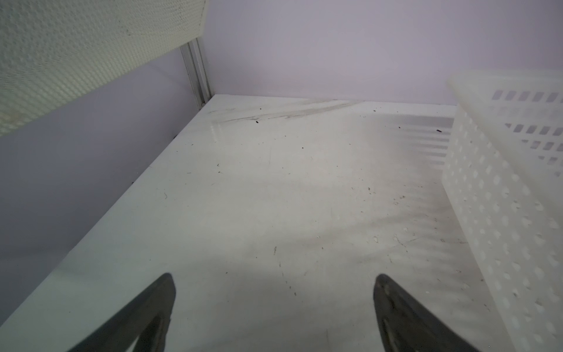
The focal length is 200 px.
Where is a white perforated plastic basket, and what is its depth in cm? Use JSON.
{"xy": [503, 194], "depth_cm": 13.3}
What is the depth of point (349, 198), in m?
0.22
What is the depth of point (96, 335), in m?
0.06
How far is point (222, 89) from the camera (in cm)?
47.0
